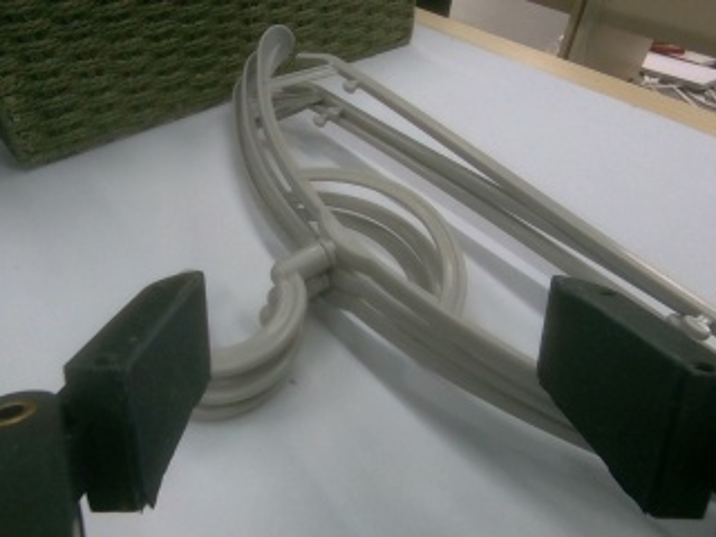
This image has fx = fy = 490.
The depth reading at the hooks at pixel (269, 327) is 0.199 m.
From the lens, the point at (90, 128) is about 0.327 m away.
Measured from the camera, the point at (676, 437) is 0.072 m away.
